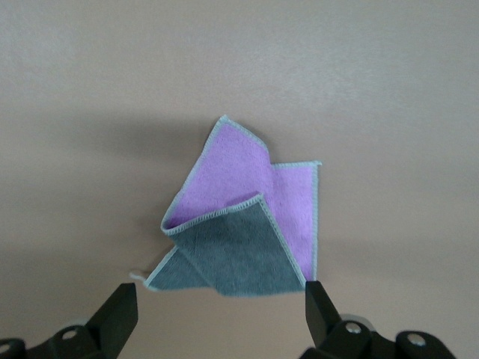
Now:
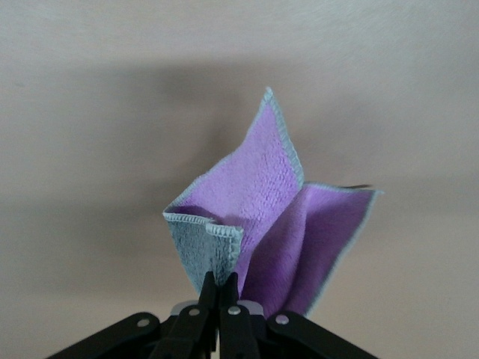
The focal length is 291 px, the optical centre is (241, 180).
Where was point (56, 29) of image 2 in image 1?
out of view
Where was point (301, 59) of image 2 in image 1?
[197, 116]
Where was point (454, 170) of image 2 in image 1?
[324, 232]
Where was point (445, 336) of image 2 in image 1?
out of view
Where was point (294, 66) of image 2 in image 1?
[191, 121]
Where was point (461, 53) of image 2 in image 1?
[323, 134]
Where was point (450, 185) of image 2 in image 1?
[321, 245]
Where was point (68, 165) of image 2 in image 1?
out of view
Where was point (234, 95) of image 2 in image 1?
[137, 136]
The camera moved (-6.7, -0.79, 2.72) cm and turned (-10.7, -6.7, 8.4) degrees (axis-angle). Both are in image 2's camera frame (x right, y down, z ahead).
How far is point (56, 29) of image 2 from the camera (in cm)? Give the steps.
Same point in image 1: out of view, so can't triangulate
Depth by eye ≈ 22.8 cm
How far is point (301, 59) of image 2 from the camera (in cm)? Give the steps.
Same point in image 1: (197, 116)
Lens distortion: small
Corrected for the turn = (197, 116) rotated by (10.7, 6.7, -8.4) degrees = (216, 62)
Parallax in x = 216 - 301 = -85 px
Pixels from centre = 216 - 241 = -25 px
Depth = (focal length · move right - pixels from centre · move ahead) / parallax = (291 · (-6.7) - (-25) · 2.72) / (-85) = (-1949.7 - (-68)) / (-85) = -1881.7 / (-85) = 22.1 cm
